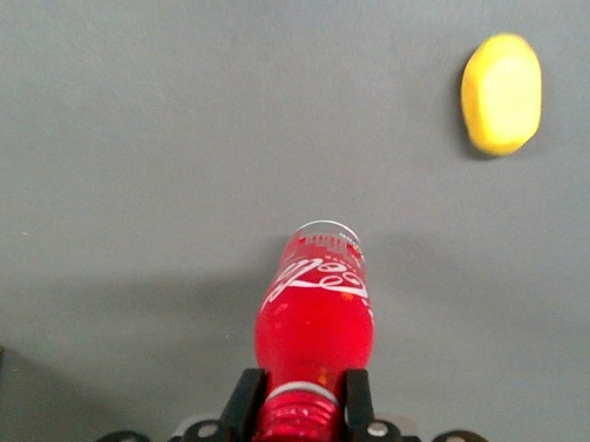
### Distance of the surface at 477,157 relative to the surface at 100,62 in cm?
about 30.4 centimetres

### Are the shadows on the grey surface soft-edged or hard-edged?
Mostly soft-edged

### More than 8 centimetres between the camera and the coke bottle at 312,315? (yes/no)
yes

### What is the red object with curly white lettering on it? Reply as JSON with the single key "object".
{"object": "bottle"}

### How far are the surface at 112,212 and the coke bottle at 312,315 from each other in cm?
about 27.0 centimetres

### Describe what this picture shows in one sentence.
A black gripper holds a red Coke bottle over a plain grey surface, with a smooth yellow object lying at the upper right.

